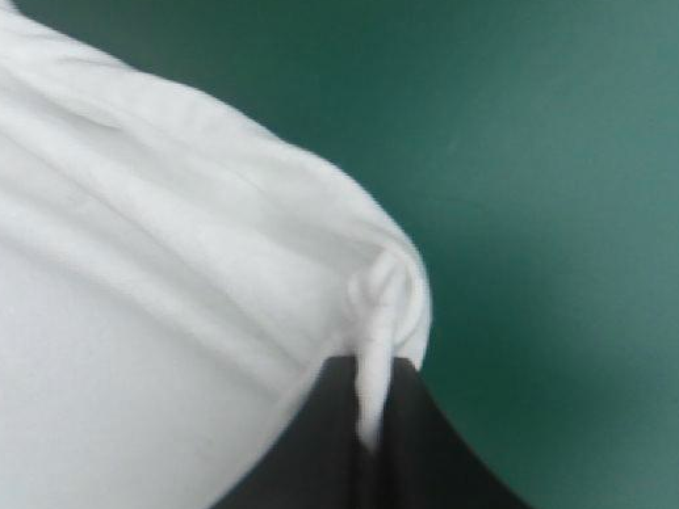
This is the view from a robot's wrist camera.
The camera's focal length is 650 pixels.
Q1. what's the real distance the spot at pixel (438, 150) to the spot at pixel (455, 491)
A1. Just about 129 millimetres.

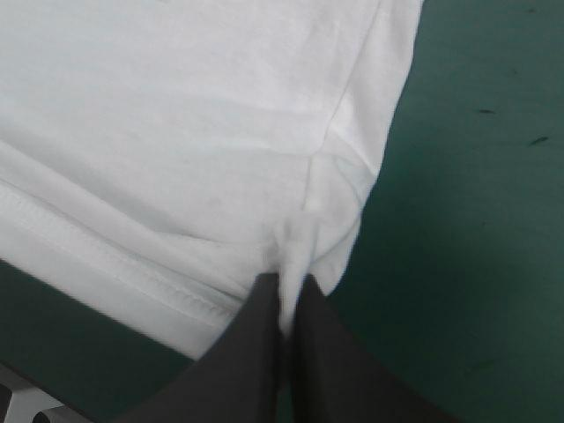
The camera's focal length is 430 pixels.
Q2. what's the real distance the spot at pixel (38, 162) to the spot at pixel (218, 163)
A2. Just about 75 millimetres.

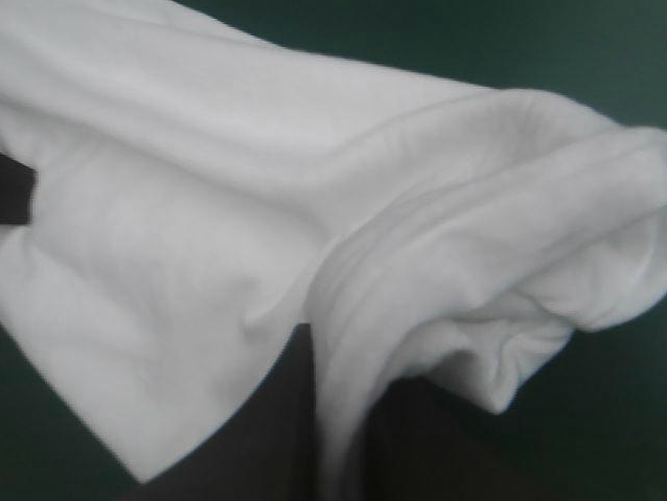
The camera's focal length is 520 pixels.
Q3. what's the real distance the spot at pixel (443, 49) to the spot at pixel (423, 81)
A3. Just about 17 millimetres.

